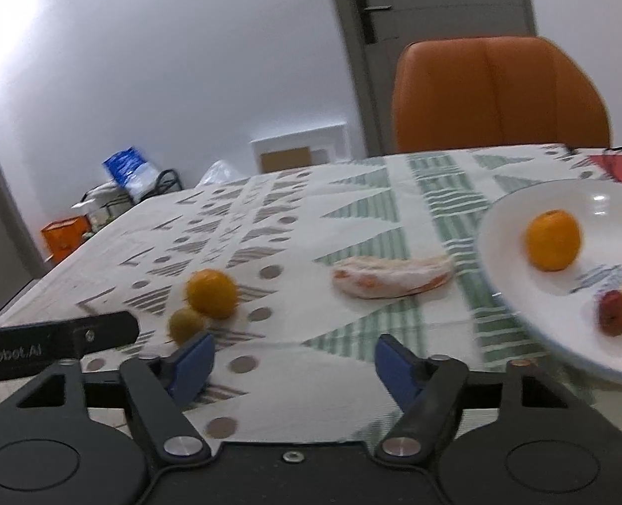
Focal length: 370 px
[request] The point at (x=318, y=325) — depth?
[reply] 237 mm
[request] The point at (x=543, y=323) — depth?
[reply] 181 mm
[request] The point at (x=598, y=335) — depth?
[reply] 160 mm
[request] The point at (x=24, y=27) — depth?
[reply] 1516 mm
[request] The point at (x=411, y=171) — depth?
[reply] 426 mm
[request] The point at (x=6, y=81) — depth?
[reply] 1732 mm
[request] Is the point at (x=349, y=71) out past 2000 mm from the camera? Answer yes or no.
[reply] no
